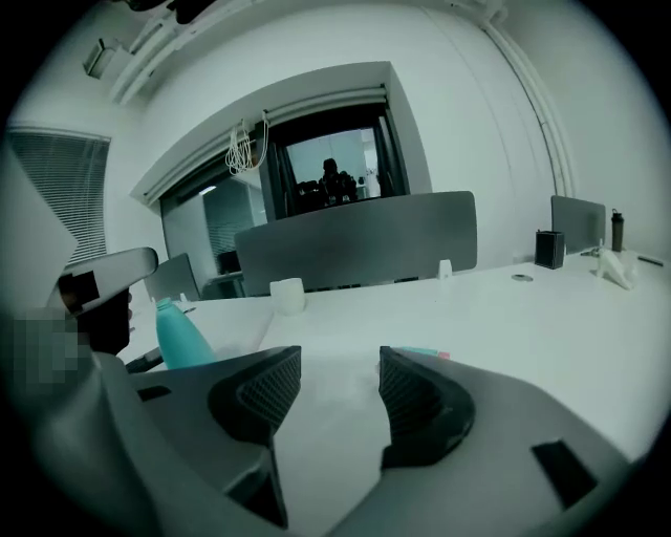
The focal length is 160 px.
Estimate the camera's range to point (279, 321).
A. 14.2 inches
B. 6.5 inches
A
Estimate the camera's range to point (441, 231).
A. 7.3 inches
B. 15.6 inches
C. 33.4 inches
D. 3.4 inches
B
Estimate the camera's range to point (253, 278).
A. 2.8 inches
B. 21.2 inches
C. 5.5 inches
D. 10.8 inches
B
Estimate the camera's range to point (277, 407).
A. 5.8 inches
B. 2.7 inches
B
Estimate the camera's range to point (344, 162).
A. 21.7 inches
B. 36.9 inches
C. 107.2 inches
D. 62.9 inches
B
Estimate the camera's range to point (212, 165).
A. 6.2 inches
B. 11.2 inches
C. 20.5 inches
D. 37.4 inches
D
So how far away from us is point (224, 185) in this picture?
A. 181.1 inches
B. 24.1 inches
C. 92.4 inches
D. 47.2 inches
D
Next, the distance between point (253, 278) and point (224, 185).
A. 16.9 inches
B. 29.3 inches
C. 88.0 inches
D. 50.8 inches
D
